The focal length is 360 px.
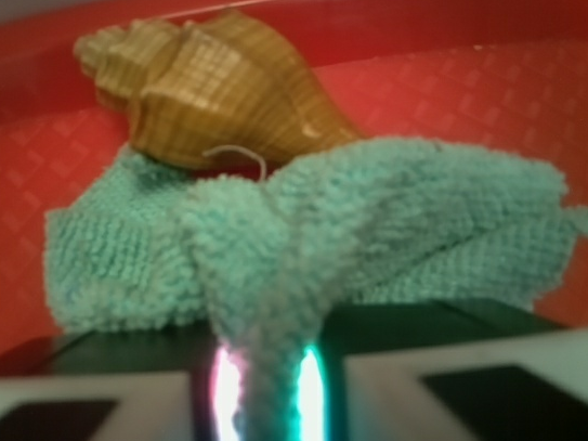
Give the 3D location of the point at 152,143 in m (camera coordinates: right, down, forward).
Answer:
(-0.025, -0.014, 0.061)

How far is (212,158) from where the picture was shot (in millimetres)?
63

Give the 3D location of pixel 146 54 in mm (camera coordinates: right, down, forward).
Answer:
(-26, -30, 61)

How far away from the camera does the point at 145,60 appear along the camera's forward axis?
0.061 m

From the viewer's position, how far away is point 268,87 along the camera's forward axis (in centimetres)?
6.1

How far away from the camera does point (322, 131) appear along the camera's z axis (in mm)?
65

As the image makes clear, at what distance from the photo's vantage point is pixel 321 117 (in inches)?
2.59

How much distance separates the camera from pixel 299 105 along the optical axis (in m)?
0.064

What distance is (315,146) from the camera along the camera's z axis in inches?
2.58

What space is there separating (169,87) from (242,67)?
1.2 centimetres

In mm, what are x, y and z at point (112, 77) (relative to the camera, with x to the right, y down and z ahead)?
(-34, -27, 63)

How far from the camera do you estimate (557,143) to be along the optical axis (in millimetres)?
94

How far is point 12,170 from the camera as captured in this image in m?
0.082
